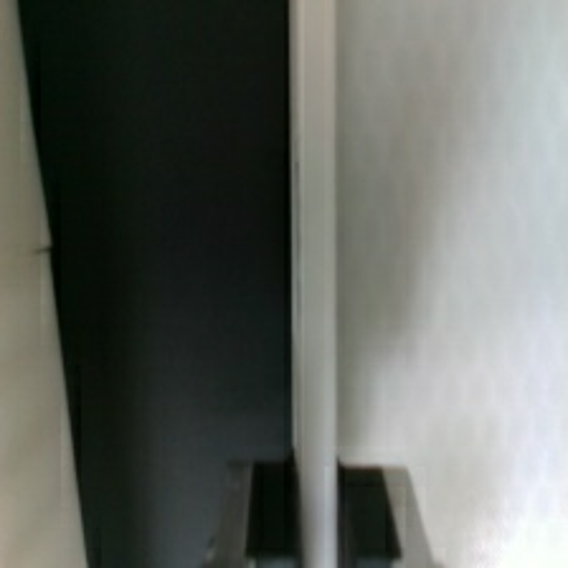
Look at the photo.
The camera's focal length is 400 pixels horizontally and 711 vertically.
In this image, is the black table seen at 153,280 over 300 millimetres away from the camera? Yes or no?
no
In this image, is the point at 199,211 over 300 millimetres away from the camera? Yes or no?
no
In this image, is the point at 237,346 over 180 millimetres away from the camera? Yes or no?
no
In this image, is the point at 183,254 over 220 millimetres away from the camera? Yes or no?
no
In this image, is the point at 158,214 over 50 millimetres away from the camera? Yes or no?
yes
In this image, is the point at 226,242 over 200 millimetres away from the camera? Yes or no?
no
